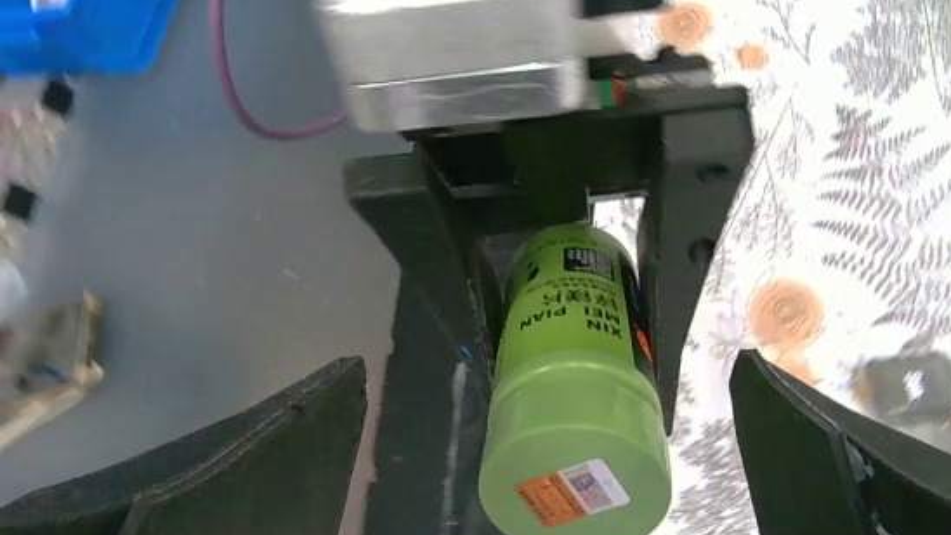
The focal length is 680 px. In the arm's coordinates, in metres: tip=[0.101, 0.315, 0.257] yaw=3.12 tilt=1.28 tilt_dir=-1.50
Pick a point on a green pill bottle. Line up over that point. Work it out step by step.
Green pill bottle: at (577, 468)
Spot straight below the gripper: (577, 394)
Error right in the image ≈ -0.003 m
Error up in the image ≈ -0.017 m
Image right, in the arm's axes = (cos(yaw), sin(yaw)) = (cos(3.12), sin(3.12)) = (-1.000, 0.022)
Image up, in the arm's axes = (-sin(yaw), cos(yaw)) = (-0.022, -1.000)
Move = error right × image right + error up × image up = -0.003 × (-1.000, 0.022) + (-0.017) × (-0.022, -1.000) = (0.003, 0.017) m
New position = tip + move = (0.101, 0.315) + (0.003, 0.017) = (0.104, 0.332) m
Distance to move = √(0.003² + 0.017²) = 0.017 m
Lined up before the move (within 0.02 m)? 0.017 < 0.02, so yes
